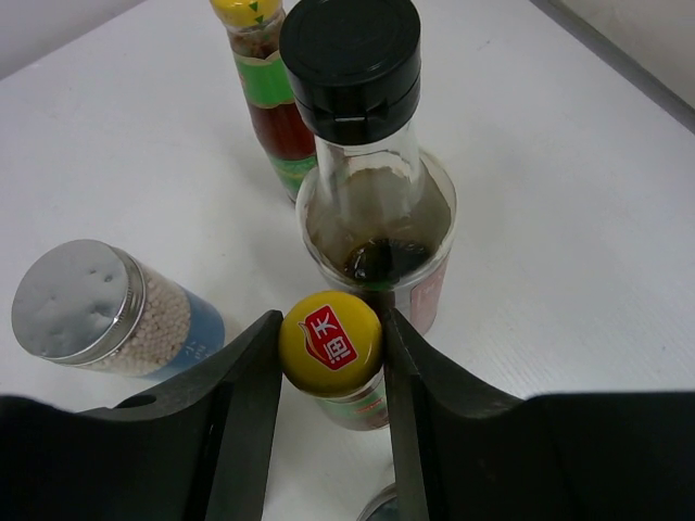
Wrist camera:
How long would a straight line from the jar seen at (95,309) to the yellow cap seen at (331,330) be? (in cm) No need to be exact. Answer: approx. 12 cm
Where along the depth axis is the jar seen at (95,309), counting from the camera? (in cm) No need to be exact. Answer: approx. 18 cm
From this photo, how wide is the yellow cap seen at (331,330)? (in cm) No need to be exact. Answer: approx. 3 cm
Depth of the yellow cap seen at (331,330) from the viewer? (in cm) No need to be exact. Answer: approx. 13 cm
